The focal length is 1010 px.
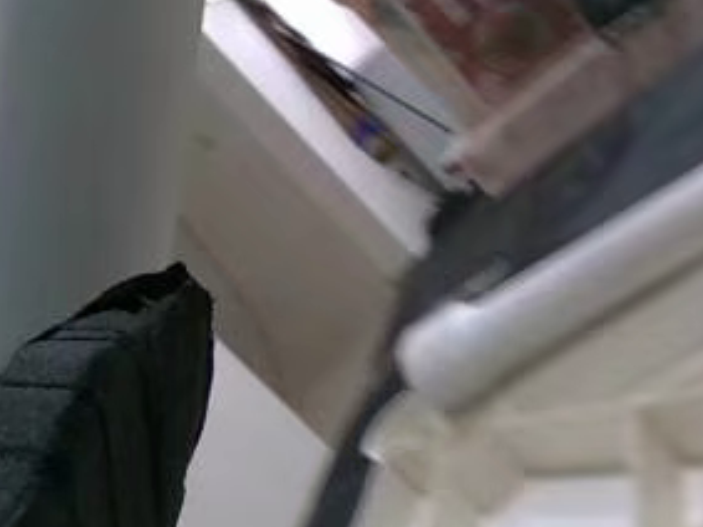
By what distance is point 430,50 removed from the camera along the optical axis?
121.2 centimetres

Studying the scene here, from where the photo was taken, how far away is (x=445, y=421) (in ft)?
1.70

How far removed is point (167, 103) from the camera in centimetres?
14.7

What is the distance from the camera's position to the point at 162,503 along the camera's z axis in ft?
0.31

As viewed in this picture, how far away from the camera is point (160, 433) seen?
0.304 feet
